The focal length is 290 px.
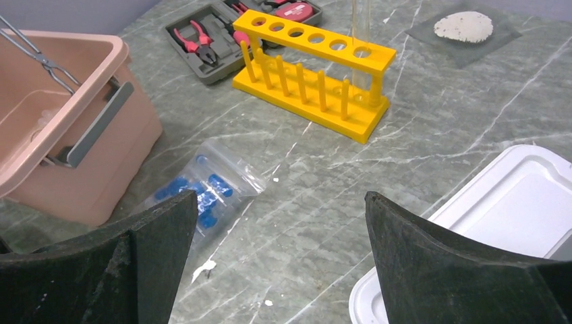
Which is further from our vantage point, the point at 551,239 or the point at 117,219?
the point at 117,219

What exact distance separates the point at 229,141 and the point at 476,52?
0.394 meters

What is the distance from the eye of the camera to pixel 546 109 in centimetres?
36.9

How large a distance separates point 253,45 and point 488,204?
0.376 meters

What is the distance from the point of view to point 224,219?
1.133 ft

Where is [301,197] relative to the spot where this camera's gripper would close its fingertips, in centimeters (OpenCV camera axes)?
(1.9, 2.6, 20.5)

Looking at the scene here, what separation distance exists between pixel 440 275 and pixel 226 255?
11.40 inches

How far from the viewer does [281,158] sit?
38.9cm

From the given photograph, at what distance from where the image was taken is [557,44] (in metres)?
0.424

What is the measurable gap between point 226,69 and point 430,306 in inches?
18.30

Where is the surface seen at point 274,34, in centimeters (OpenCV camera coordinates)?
(-2.2, -16.6, 38.6)

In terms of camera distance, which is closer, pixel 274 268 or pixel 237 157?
pixel 274 268

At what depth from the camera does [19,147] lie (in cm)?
45.8

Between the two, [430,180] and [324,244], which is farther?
[430,180]

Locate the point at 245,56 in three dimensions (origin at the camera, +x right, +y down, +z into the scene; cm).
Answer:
(-6.6, -14.9, 41.9)

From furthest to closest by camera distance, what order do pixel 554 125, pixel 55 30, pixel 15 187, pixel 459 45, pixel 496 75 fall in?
pixel 55 30 → pixel 459 45 → pixel 496 75 → pixel 554 125 → pixel 15 187

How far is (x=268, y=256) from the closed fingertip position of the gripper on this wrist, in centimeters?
19.4

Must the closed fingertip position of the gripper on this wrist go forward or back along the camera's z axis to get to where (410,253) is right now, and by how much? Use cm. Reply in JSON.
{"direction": "back", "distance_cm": 5.8}

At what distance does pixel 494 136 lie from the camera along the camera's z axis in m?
0.359

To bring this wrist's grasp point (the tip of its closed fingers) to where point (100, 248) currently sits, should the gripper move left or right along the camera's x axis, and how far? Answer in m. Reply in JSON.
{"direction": "left", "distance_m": 0.044}

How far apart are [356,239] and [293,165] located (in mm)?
122

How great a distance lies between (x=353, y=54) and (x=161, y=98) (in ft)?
1.068

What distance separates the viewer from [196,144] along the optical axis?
0.425 metres

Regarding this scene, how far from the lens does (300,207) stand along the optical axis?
34.8 centimetres

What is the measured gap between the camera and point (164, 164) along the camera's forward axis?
41.3 cm

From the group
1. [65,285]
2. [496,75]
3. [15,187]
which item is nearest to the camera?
[65,285]

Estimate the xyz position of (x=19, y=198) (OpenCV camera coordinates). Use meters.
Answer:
(-0.246, 0.035, 0.263)
